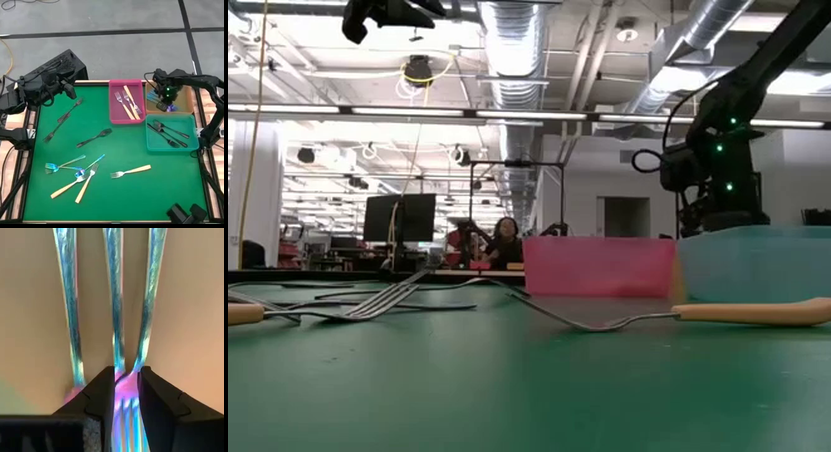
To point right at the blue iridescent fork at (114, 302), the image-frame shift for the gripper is up.
